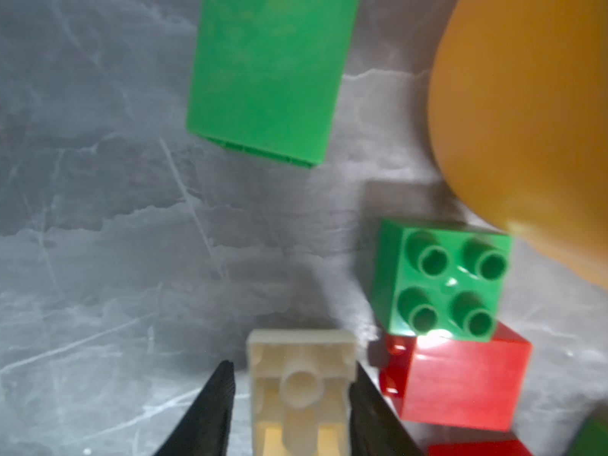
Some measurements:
1. From the point at (51,83), how far is the point at (15,18) in mm? Roughly is fine.
Approx. 20 mm
2. depth of the point at (517,437) relative to the point at (51,83), how much more
Give it in mm. Roughly is fine.
Approx. 27 mm
3. What's the z-distance of the point at (565,409) from the camera in mm? Roughly is fine.
Approx. 106 mm
4. What's the depth to the point at (15,18) in mm? Roughly is fine.
Approx. 78 mm
5. Could you estimate how far the point at (233,353) is from the camera in mm? Roughly is fine.
Approx. 98 mm
6. The point at (154,348) from the point at (306,178), distance in mm? Roughly is fine.
Approx. 85 mm
7. What depth would a depth sensor at the camera report for the point at (306,178) in mm? Roughly is fine.
Approx. 89 mm
8. Estimate the distance between the camera and the point at (154,348). Give it in mm. Roughly is fine.
Approx. 97 mm
